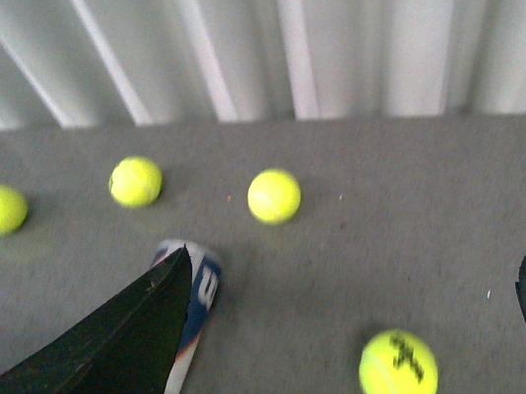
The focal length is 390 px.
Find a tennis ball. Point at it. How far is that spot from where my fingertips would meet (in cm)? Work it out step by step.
Where the fingertips would meet: pixel (346, 262), depth ≈ 10.0 cm
Tennis ball: pixel (397, 366), depth ≈ 32.3 cm
Forward = object depth - fingertip depth = 32.3 - 10.0 = 22.3 cm
Right of the fingertips ≈ 6.0 cm
Down from the fingertips ≈ 13.7 cm
Total distance = sqrt(forward^2 + right^2 + down^2) = sqrt(22.3^2 + 6.0^2 + 13.7^2) = 26.9 cm
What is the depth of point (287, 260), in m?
0.473
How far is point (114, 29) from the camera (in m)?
0.566
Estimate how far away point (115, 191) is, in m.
0.523
